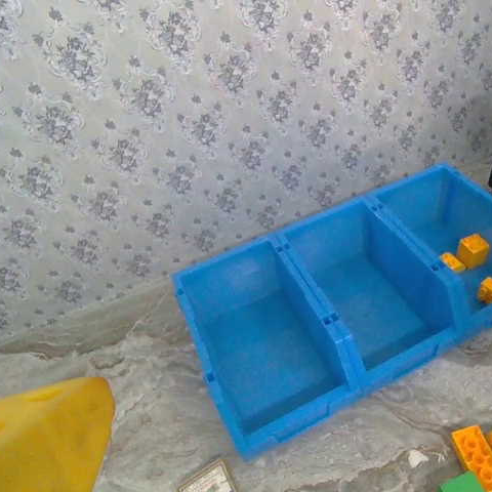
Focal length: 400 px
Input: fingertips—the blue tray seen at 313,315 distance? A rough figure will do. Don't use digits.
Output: Forty centimetres
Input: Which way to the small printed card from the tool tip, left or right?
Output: Left
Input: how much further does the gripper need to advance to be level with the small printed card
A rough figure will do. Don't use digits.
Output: Twenty-two centimetres
